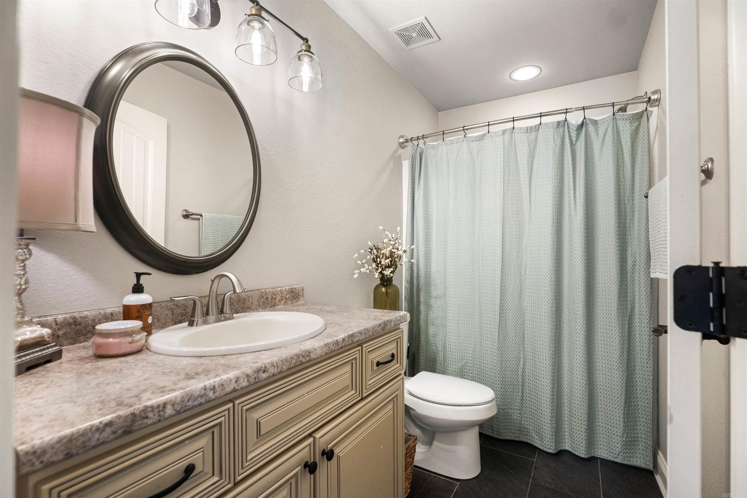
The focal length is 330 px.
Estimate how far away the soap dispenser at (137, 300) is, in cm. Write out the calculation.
Endpoints: (147, 272), (147, 337)
Physical size ≈ 19.8 cm
Apparent size = 337 − 272 = 65 px
Depth = focal length × physical size ÷ apparent size = 330 × 19.8 ÷ 65 = 100.5 cm
